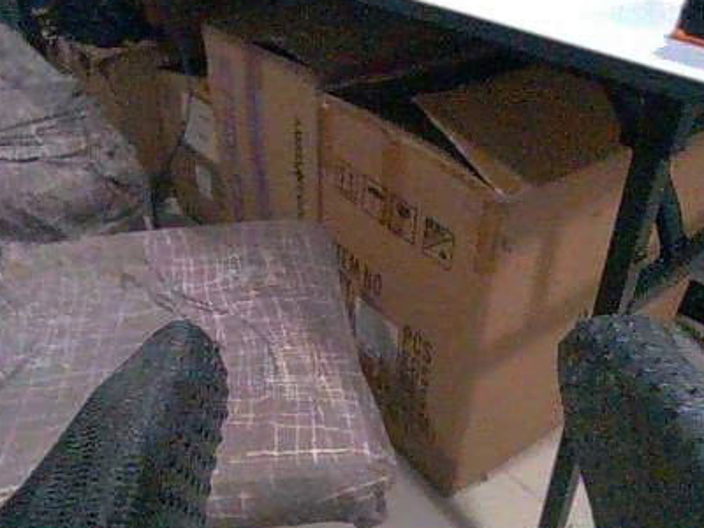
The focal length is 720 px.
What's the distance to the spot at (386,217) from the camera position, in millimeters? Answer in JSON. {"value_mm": 881}
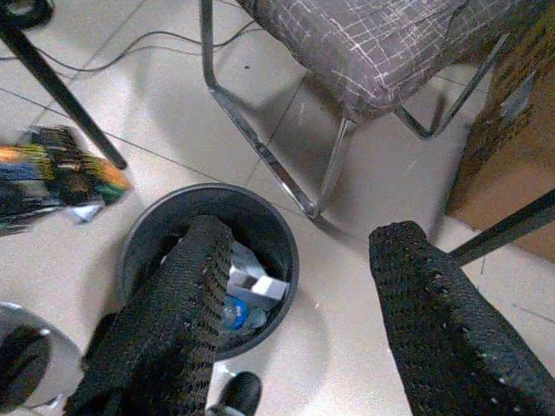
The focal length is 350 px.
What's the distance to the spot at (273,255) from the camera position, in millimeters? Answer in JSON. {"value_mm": 599}
